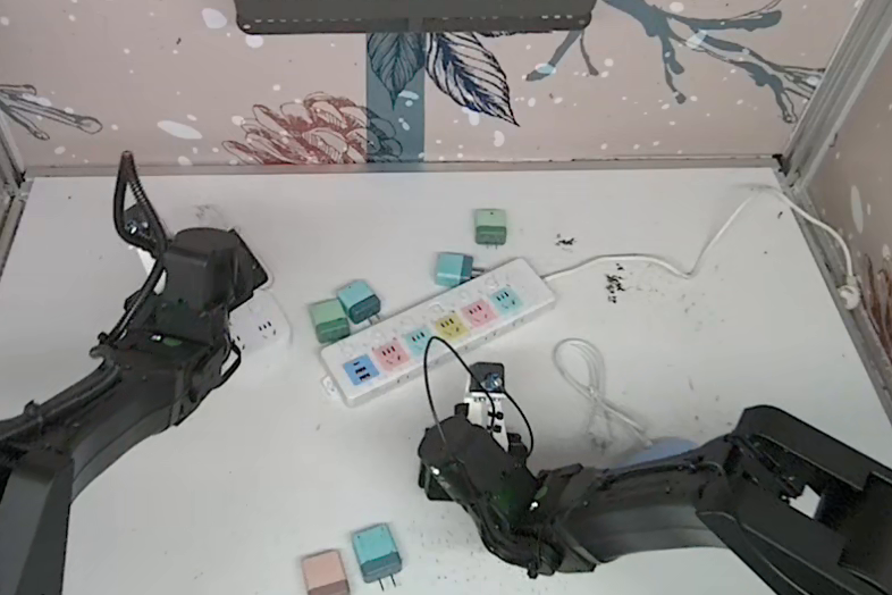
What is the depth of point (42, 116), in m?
1.205
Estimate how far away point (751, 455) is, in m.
0.537
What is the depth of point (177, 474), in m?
0.920
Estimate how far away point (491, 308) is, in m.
1.040
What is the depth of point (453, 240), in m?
1.135
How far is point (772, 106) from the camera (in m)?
1.201
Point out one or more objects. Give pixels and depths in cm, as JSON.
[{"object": "teal plug adapter by strip", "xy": [451, 269], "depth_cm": 109.0}, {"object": "teal plug adapter front", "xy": [378, 556], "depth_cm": 84.5}, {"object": "pink plug adapter", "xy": [324, 571], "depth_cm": 84.5}, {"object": "teal plug adapter", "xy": [361, 304], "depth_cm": 105.3}, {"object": "green plug adapter", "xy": [329, 323], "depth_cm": 104.4}]
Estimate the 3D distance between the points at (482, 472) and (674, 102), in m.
0.721
